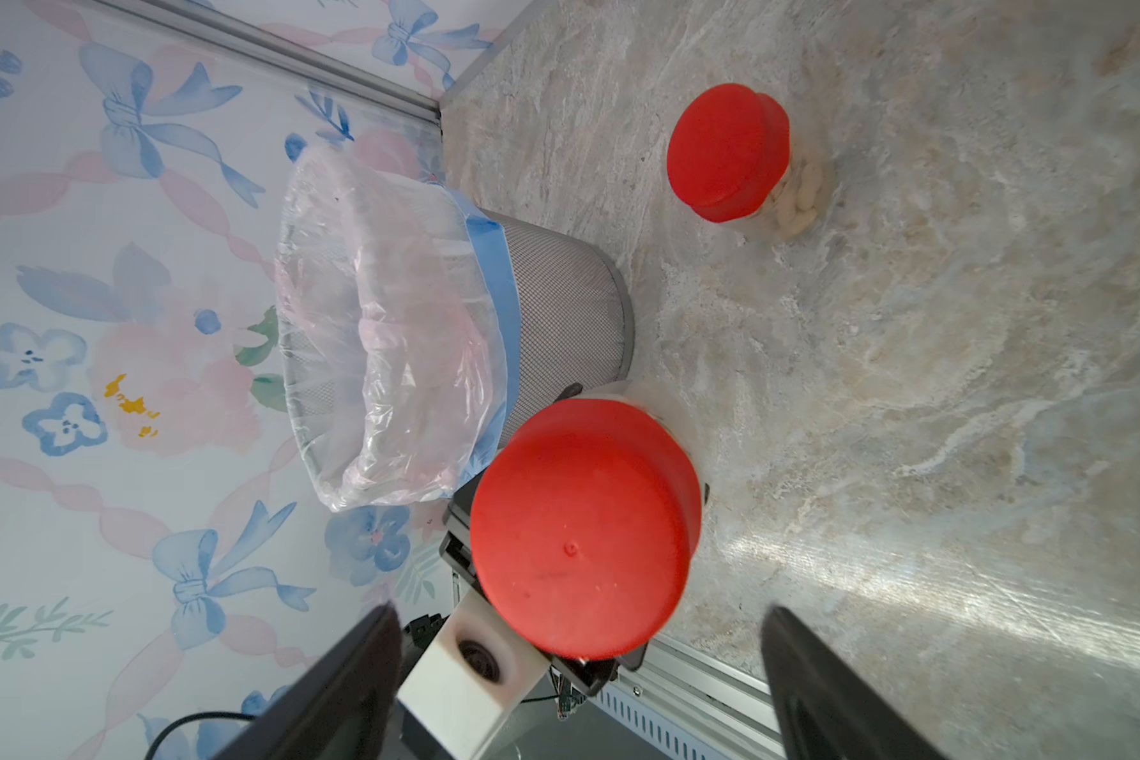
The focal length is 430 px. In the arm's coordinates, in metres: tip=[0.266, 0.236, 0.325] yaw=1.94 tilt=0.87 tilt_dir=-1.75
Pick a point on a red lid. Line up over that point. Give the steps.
Red lid: at (589, 499)
Where the gripper would land: (640, 597)
Offset right in the image ≈ -0.013 m
Offset up in the image ≈ 0.022 m
Image right, in the arm's axes = (cos(yaw), sin(yaw)) = (cos(1.94), sin(1.94)) = (-0.361, 0.933)
Image up, in the arm's axes = (-sin(yaw), cos(yaw)) = (-0.933, -0.361)
Move = offset right × image right + offset up × image up = -0.013 × (-0.361, 0.933) + 0.022 × (-0.933, -0.361) = (-0.016, -0.020) m
New position = tip + move = (0.266, 0.236) + (-0.016, -0.020) = (0.250, 0.216) m
Distance to move = √((-0.016)² + (-0.020)²) = 0.026 m
Lined up already (within 0.02 m)? 0.026 ≥ 0.02, so no
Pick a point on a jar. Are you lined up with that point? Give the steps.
Jar: at (751, 171)
Where the gripper would land: (640, 597)
Offset right in the image ≈ -0.050 m, ignoring height (the point only appears right of the landing spot because of the viewpoint)
Offset up in the image ≈ 0.158 m
Image right, in the arm's axes = (cos(yaw), sin(yaw)) = (cos(1.94), sin(1.94)) = (-0.361, 0.933)
Image up, in the arm's axes = (-sin(yaw), cos(yaw)) = (-0.933, -0.361)
Move = offset right × image right + offset up × image up = -0.050 × (-0.361, 0.933) + 0.158 × (-0.933, -0.361) = (-0.129, -0.104) m
New position = tip + move = (0.266, 0.236) + (-0.129, -0.104) = (0.137, 0.132) m
Distance to move = √((-0.129)² + (-0.104)²) = 0.166 m
Lined up (within 0.02 m)? 0.166 ≥ 0.02, so no
